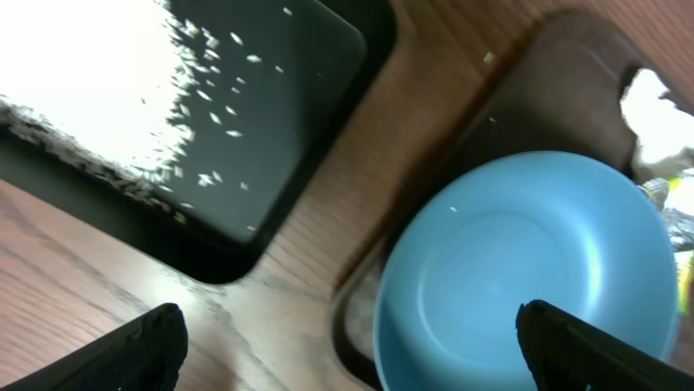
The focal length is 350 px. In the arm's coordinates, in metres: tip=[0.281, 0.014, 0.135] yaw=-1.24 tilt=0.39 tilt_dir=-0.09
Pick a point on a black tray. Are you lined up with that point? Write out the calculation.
Black tray: at (326, 39)
Spot straight below the gripper: (312, 223)
Error right in the image ≈ 0.008 m
Error up in the image ≈ 0.118 m
Image right, in the arm's axes = (cos(yaw), sin(yaw)) = (cos(-1.24), sin(-1.24)) = (0.325, -0.946)
Image up, in the arm's axes = (-sin(yaw), cos(yaw)) = (0.946, 0.325)
Move = error right * image right + error up * image up = 0.008 * (0.325, -0.946) + 0.118 * (0.946, 0.325) = (0.114, 0.031) m
Target = tip + move = (0.281, 0.014) + (0.114, 0.031) = (0.395, 0.045) m
Distance to move = sqrt(0.114^2 + 0.031^2) = 0.118 m
Lined up (within 0.02 m)? 0.118 >= 0.02, so no
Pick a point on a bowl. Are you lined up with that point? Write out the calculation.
Bowl: at (540, 228)
Spot straight below the gripper: (312, 223)
Error right in the image ≈ 0.166 m
Error up in the image ≈ -0.005 m
Image right, in the arm's axes = (cos(yaw), sin(yaw)) = (cos(-1.24), sin(-1.24)) = (0.325, -0.946)
Image up, in the arm's axes = (-sin(yaw), cos(yaw)) = (0.946, 0.325)
Move = error right * image right + error up * image up = 0.166 * (0.325, -0.946) + (-0.005) * (0.946, 0.325) = (0.049, -0.159) m
Target = tip + move = (0.281, 0.014) + (0.049, -0.159) = (0.330, -0.145) m
Distance to move = sqrt(0.049^2 + (-0.159)^2) = 0.166 m
Lined up (within 0.02 m)? 0.166 >= 0.02, so no
